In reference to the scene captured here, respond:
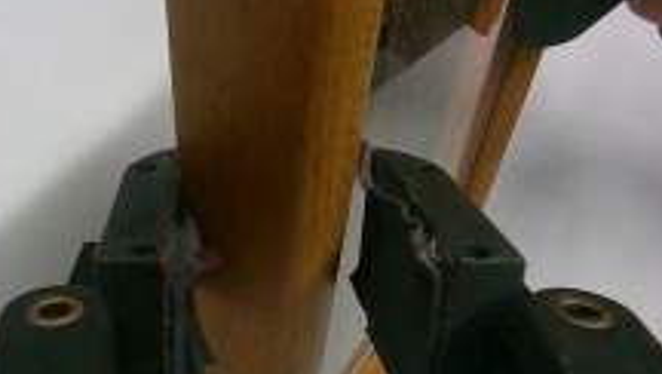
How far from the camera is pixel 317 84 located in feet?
0.24

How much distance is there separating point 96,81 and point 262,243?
204mm

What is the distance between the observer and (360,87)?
0.260 feet

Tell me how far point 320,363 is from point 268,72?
6.0cm

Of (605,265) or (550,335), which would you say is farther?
(605,265)

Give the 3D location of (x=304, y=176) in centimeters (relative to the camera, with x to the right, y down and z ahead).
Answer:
(-0.3, -0.1, 8.1)

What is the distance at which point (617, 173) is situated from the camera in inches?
13.40

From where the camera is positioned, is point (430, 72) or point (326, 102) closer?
point (326, 102)

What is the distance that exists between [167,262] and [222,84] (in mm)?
22

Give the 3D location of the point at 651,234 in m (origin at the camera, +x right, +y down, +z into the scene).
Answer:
(0.138, 0.021, 0.318)

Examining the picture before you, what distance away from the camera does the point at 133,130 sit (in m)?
0.26

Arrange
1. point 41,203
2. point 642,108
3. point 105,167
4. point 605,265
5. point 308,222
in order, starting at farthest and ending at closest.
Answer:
point 642,108, point 605,265, point 105,167, point 41,203, point 308,222

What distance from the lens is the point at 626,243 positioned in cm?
30.9

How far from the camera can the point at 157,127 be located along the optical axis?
0.860 ft

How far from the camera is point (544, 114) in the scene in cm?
35.4

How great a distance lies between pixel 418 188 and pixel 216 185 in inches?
1.08

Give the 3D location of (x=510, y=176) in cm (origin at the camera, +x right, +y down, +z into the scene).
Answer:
(7.8, -0.5, 31.3)

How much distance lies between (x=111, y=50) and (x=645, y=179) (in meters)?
0.26

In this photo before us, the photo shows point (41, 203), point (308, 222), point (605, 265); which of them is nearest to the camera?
point (308, 222)

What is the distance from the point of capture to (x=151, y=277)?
0.07 metres

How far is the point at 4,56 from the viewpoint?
10.18 inches

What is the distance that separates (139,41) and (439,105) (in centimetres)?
18.9

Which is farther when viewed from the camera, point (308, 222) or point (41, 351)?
point (308, 222)
